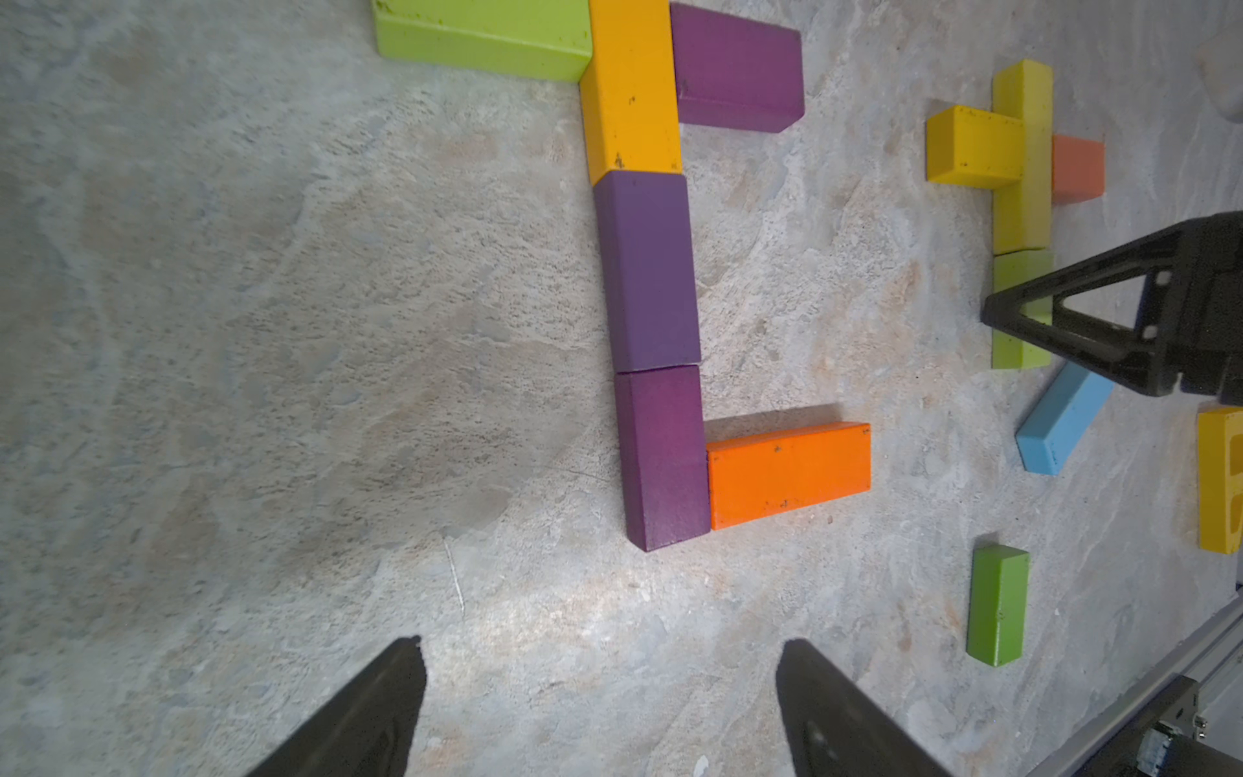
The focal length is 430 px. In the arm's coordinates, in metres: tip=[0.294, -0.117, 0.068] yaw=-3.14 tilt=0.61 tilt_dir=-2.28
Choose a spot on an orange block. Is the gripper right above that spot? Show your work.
Orange block: pixel (774, 473)
Spot straight below the gripper: (536, 565)
Error right in the picture ≈ 0.090 m
Error up in the picture ≈ 0.025 m
Picture right, in the arm's axes = (cos(yaw), sin(yaw)) = (cos(-3.14), sin(-3.14)) = (-1.000, -0.002)
Picture up, in the arm's axes = (-sin(yaw), cos(yaw)) = (0.002, -1.000)
Move = error right × picture right + error up × picture up = 0.090 × (-1.000, -0.002) + 0.025 × (0.002, -1.000) = (-0.090, -0.025) m
Goal = tip + move = (0.294, -0.117) + (-0.090, -0.025) = (0.204, -0.142) m
Distance to move = √((-0.090)² + (-0.025)²) = 0.093 m
Lined up (within 0.02 m)? 0.093 ≥ 0.02, so no
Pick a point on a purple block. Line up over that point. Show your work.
Purple block: pixel (662, 443)
Spot straight below the gripper: (536, 565)
Error right in the picture ≈ 0.040 m
Error up in the picture ≈ 0.038 m
Picture right, in the arm's axes = (cos(yaw), sin(yaw)) = (cos(-3.14), sin(-3.14)) = (-1.000, -0.002)
Picture up, in the arm's axes = (-sin(yaw), cos(yaw)) = (0.002, -1.000)
Move = error right × picture right + error up × picture up = 0.040 × (-1.000, -0.002) + 0.038 × (0.002, -1.000) = (-0.040, -0.038) m
Goal = tip + move = (0.294, -0.117) + (-0.040, -0.038) = (0.254, -0.155) m
Distance to move = √((-0.040)² + (-0.038)²) = 0.055 m
Lined up already (within 0.02 m)? 0.055 ≥ 0.02, so no
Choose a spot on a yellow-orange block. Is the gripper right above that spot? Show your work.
Yellow-orange block: pixel (628, 87)
Spot straight below the gripper: (536, 565)
Error right in the picture ≈ 0.024 m
Error up in the picture ≈ 0.143 m
Picture right, in the arm's axes = (cos(yaw), sin(yaw)) = (cos(-3.14), sin(-3.14)) = (-1.000, -0.002)
Picture up, in the arm's axes = (-sin(yaw), cos(yaw)) = (0.002, -1.000)
Move = error right × picture right + error up × picture up = 0.024 × (-1.000, -0.002) + 0.143 × (0.002, -1.000) = (-0.024, -0.143) m
Goal = tip + move = (0.294, -0.117) + (-0.024, -0.143) = (0.270, -0.260) m
Distance to move = √((-0.024)² + (-0.143)²) = 0.145 m
Lined up (within 0.02 m)? 0.145 ≥ 0.02, so no
